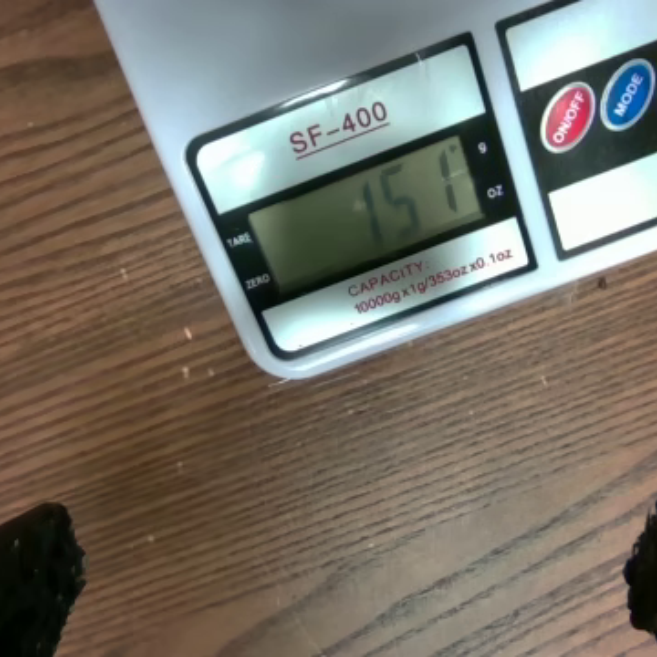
[request] Which way and how far, on each of its three axes, should the hand travel to reach the scale at 513,166 (centimeters)?
[reply] Right 3.4 cm, then up 4.6 cm, then forward 6.9 cm.
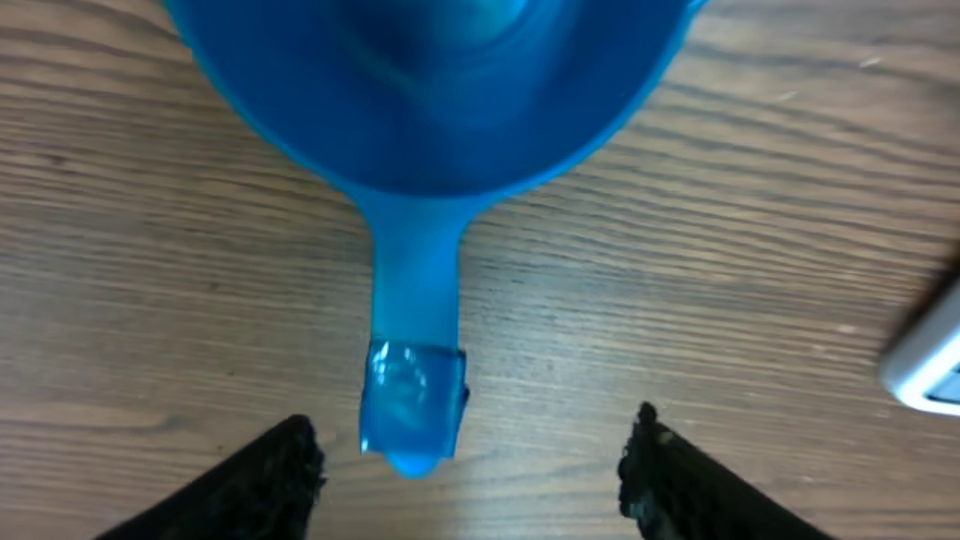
[request] Which way and how far, on each of its three axes, should the hand travel to reach the small blue scoop at 435,104 (centimeters)?
[reply] Left 1.1 cm, then up 5.6 cm, then forward 5.8 cm.
